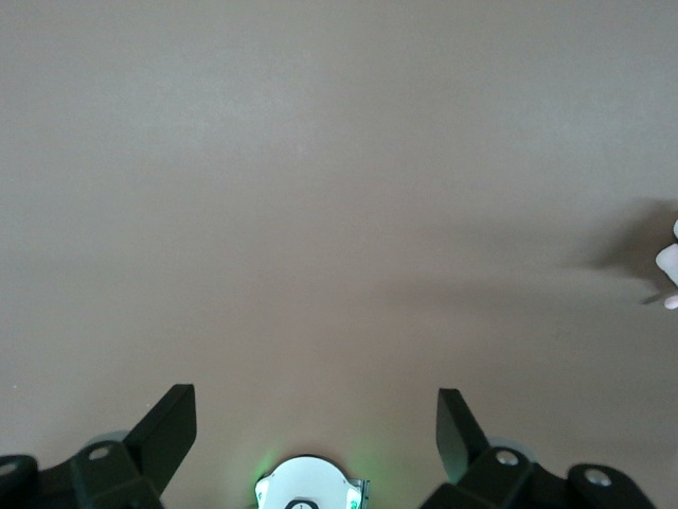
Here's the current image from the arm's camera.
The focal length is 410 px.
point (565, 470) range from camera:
0.667 m
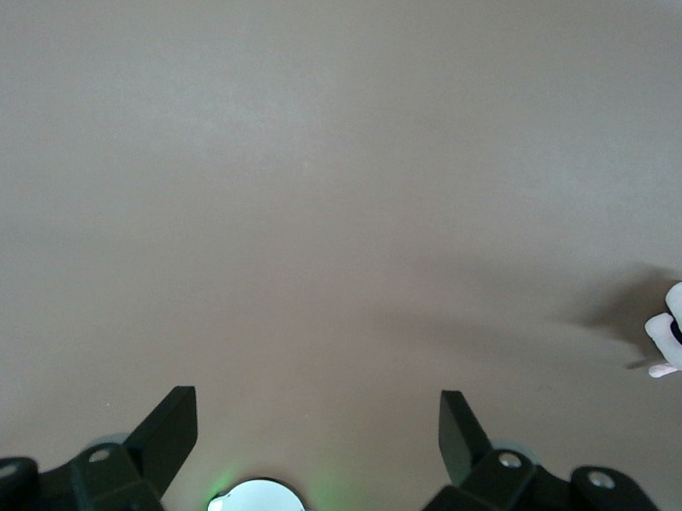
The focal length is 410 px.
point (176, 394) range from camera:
0.143 m
